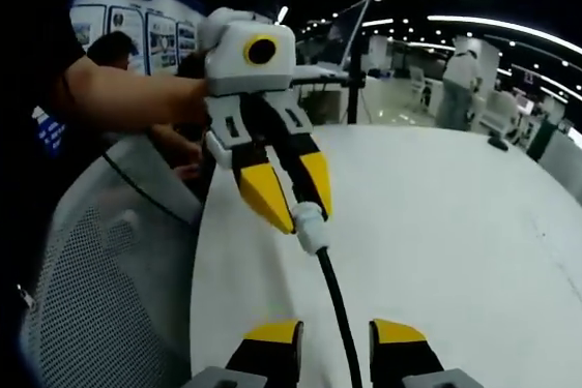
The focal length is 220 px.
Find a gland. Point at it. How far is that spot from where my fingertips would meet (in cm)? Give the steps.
Where the fingertips would meet: pixel (331, 313), depth ≈ 12.5 cm
Gland: pixel (309, 228), depth ≈ 12.8 cm
Forward = object depth - fingertip depth = 12.8 - 12.5 = 0.3 cm
Right of the fingertips ≈ -1.3 cm
Down from the fingertips ≈ -5.3 cm
Distance = √(forward² + right² + down²) = √(0.3² + (-1.3)² + (-5.3)²) = 5.5 cm
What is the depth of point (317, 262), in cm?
24.6
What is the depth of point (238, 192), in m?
0.333
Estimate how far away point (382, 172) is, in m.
0.404
